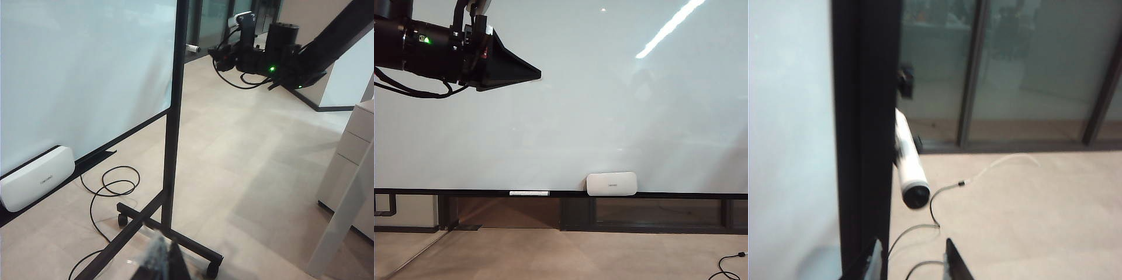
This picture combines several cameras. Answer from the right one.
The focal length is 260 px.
distance from fingertips to the marker pen at <910, 166>? Tell me briefly. About 0.068 meters straight-line.
